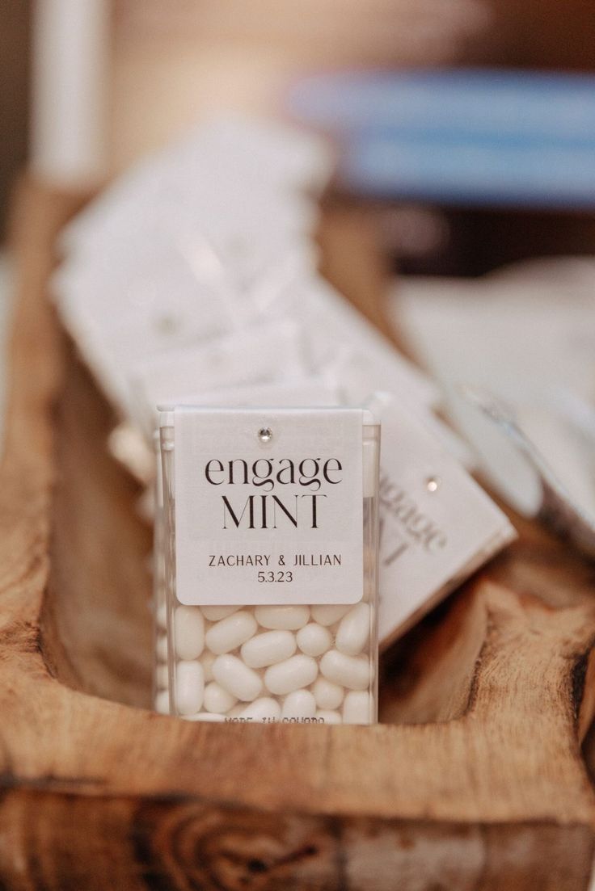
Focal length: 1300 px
Q1. depth of the paper label tag at (268, 505)
Report lengths in millimetres. Reply in plain English.
A1. From the lens, the paper label tag at (268, 505) is about 229 millimeters away.

Q2. depth of the white oval candy at (353, 630)
Report lengths in millimetres. Reply in plain English.
A2. From the lens, the white oval candy at (353, 630) is about 229 millimeters away.

Q3. depth of the tic tac container at (272, 564)
Report lengths in millimetres. Reply in plain English.
A3. From the lens, the tic tac container at (272, 564) is about 228 millimeters away.

Q4. depth of point (530, 611)
Report lengths in millimetres. Reply in plain English.
A4. From the lens, point (530, 611) is about 250 millimeters away.

Q5. depth of point (79, 758)
Report lengths in millimetres. Reply in plain English.
A5. From the lens, point (79, 758) is about 203 millimeters away.

Q6. depth of point (333, 428)
Report lengths in millimetres. Reply in plain English.
A6. From the lens, point (333, 428) is about 228 millimeters away.

